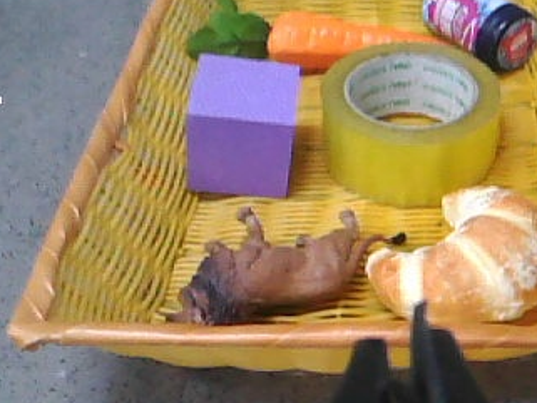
required lateral move for the purple block near <241, 101> ... left
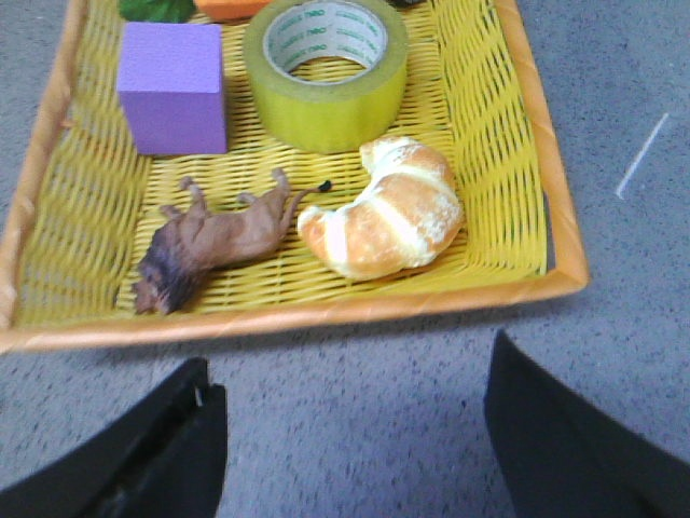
required lateral move for the tape near <315, 116> ... left
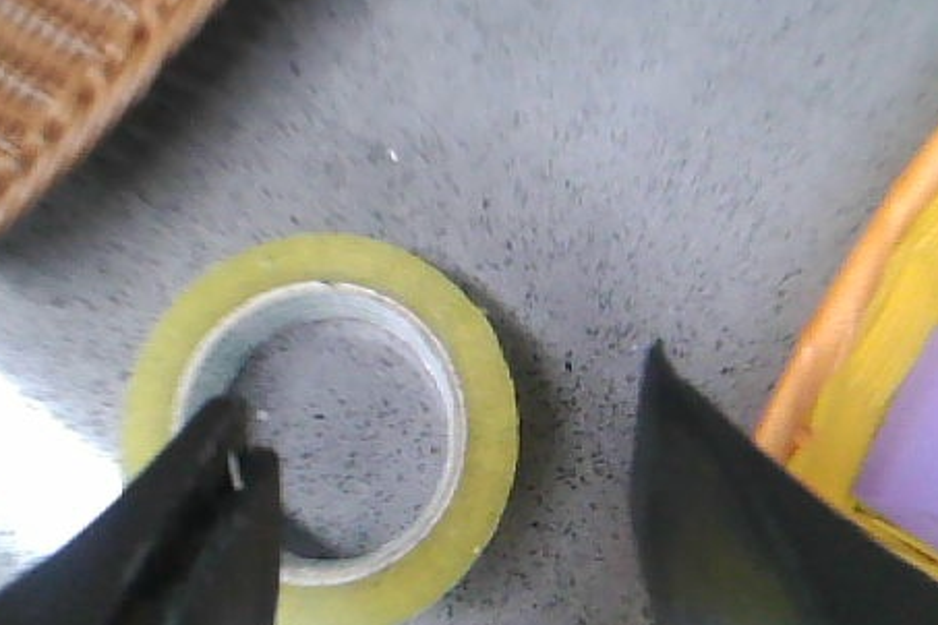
required lateral move for the tape near <315, 276> ... left
